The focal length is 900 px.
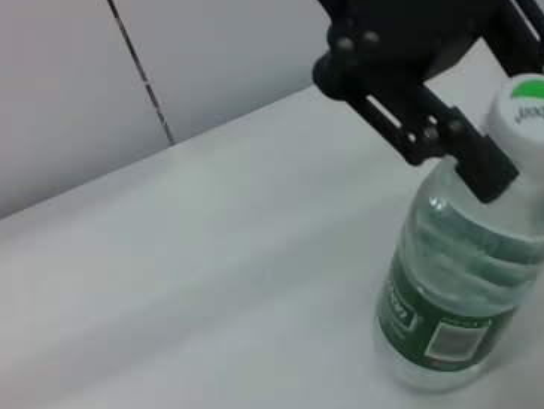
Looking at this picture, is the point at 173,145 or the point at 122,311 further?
the point at 173,145

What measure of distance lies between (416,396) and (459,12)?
201 millimetres

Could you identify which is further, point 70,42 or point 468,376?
point 70,42

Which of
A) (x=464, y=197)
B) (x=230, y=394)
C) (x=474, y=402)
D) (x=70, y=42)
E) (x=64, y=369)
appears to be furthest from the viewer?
(x=70, y=42)

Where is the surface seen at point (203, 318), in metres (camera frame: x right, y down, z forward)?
(-0.043, 0.073, 0.579)

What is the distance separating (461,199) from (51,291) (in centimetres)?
42.4

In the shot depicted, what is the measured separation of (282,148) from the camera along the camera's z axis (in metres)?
0.80

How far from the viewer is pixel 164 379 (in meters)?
0.53

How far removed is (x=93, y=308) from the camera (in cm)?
64.4

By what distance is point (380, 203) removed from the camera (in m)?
0.64

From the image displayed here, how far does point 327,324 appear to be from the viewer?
522 millimetres

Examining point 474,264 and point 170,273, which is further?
point 170,273

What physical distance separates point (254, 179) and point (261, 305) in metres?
0.20

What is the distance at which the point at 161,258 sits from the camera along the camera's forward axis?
676 millimetres

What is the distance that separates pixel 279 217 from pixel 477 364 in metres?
0.27

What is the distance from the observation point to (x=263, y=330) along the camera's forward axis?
54.1cm

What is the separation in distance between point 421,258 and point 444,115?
7.7cm

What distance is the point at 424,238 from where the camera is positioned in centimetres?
36.6

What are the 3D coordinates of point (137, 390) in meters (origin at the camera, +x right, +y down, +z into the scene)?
(-0.077, 0.108, 0.530)

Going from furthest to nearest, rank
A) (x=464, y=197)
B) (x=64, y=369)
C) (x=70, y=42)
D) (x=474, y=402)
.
1. (x=70, y=42)
2. (x=64, y=369)
3. (x=474, y=402)
4. (x=464, y=197)

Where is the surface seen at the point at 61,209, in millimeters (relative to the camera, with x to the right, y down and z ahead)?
(-188, 5, 839)

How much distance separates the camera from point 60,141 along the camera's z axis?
2.967 feet

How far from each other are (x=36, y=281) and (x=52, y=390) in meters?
0.17
